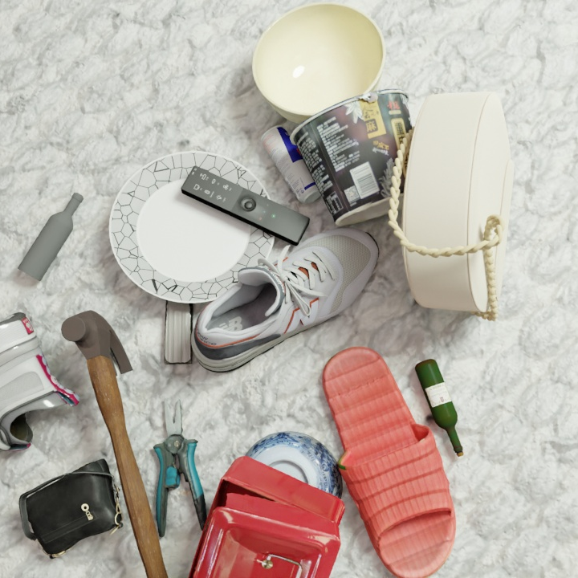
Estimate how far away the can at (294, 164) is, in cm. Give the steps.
Opposite edges: (268, 129), (313, 201)
Physical span ≈ 10.0 cm
Span in pixels = √((313 - 268)² + (201 - 129)²) = 85 px
Focal length ≈ 740 px
Depth = focal length · physical span / span in pixels = 740 · 10.0 / 85 = 87.1 cm
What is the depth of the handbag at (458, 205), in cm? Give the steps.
Opposite edges: (462, 92), (438, 309)
Physical span ≈ 21.7 cm
Span in pixels = √((462 - 438)² + (309 - 92)²) = 218 px
Depth = focal length · physical span / span in pixels = 740 · 21.7 / 218 = 73.7 cm
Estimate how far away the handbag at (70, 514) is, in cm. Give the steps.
Opposite edges: (23, 531), (116, 488)
Physical span ≈ 10.8 cm
Span in pixels = √((116 - 23)² + (531 - 488)²) = 102 px
Depth = focal length · physical span / span in pixels = 740 · 10.8 / 102 = 78.4 cm
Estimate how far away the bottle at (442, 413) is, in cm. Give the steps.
Opposite edges: (424, 360), (460, 456)
Physical span ≈ 10.9 cm
Span in pixels = √((460 - 424)² + (456 - 360)²) = 103 px
Depth = focal length · physical span / span in pixels = 740 · 10.9 / 103 = 78.3 cm
